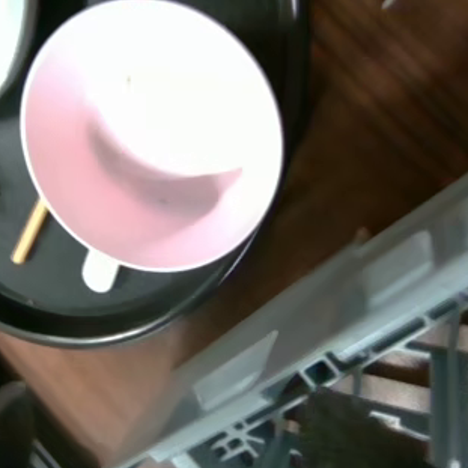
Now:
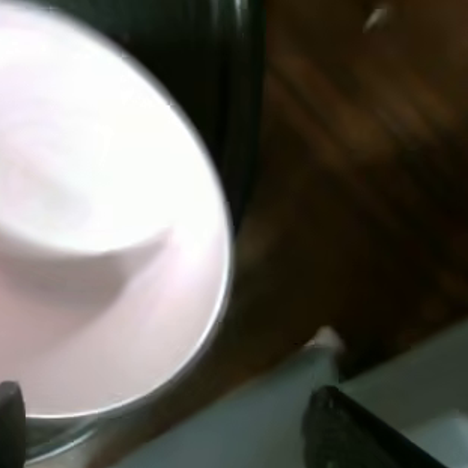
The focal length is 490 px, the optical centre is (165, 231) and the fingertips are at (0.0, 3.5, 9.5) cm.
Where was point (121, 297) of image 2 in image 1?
[216, 204]
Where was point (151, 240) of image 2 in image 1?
[233, 166]
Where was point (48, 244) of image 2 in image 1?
[162, 170]
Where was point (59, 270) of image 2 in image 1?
[171, 186]
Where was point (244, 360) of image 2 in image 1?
[303, 257]
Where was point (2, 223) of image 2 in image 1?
[135, 157]
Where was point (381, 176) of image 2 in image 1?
[395, 110]
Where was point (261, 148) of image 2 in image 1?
[311, 95]
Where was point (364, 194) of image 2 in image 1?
[384, 124]
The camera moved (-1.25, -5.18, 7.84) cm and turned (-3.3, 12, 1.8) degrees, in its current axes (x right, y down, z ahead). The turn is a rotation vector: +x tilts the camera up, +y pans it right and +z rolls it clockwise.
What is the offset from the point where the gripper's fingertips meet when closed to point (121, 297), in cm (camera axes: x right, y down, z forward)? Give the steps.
Same point in image 1: (216, 204)
Lens distortion: small
With the camera's turn undone = (216, 204) rotated by (3.3, -12, -1.8) degrees = (112, 175)
Parallax in y = 175 - 297 = -122 px
Pixels from centre = 175 - 231 = -56 px
Depth = (focal length × move down - pixels from centre × move ahead) / parallax = (490 × (-5.18) - (-56) × 7.84) / (-122) = (-2538.2 - (-439.04)) / (-122) = -2099.16 / (-122) = 17.2 cm
Right of the camera = (x - centre x) × depth / focal length = (121 - 165) × 17.2 / 490 = -1.5 cm
Down from the camera = (y - centre y) × depth / focal length = (297 - 231) × 17.2 / 490 = 2.3 cm
From the fingertips = (right, down, depth) - fingertips = (-1.5, 2.3, 17.2) - (0.0, 3.5, 9.5) = (-1.5, -1.2, 7.7) cm
Would closing now pinch that exact spot? no
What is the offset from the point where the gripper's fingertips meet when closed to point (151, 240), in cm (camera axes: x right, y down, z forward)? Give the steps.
Same point in image 1: (233, 166)
Lens distortion: small
With the camera's turn undone = (233, 166) rotated by (3.3, -12, -1.8) degrees = (127, 137)
Parallax in y = 137 - 240 = -103 px
Pixels from centre = 137 - 231 = -94 px
Depth = (focal length × move down - pixels from centre × move ahead) / parallax = (490 × (-5.18) - (-94) × 7.84) / (-103) = (-2538.2 - (-736.96)) / (-103) = -1801.24 / (-103) = 17.5 cm
Right of the camera = (x - centre x) × depth / focal length = (151 - 165) × 17.5 / 490 = -0.5 cm
Down from the camera = (y - centre y) × depth / focal length = (240 - 231) × 17.5 / 490 = 0.3 cm
From the fingertips = (right, down, depth) - fingertips = (-0.5, 0.3, 17.5) - (0.0, 3.5, 9.5) = (-0.5, -3.2, 8.0) cm
Would closing now pinch that exact spot? no
